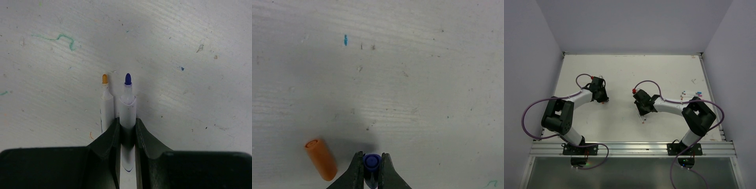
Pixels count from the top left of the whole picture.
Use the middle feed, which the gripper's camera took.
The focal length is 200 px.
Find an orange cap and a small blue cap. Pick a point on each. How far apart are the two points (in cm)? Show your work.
Orange cap: at (321, 159), depth ≈ 14.1 cm
Small blue cap: at (371, 163), depth ≈ 12.5 cm
Offset across the image ≈ 3.6 cm
Depth offset = 14.1 − 12.5 = 1.6 cm
Total distance = √(offset across the image² + depth offset²) = √(3.6² + 1.6²) = 3.9 cm
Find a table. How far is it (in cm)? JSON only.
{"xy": [436, 76], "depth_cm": 15.4}
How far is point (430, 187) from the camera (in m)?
0.20
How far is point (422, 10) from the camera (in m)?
0.13
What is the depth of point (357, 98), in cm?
14.1
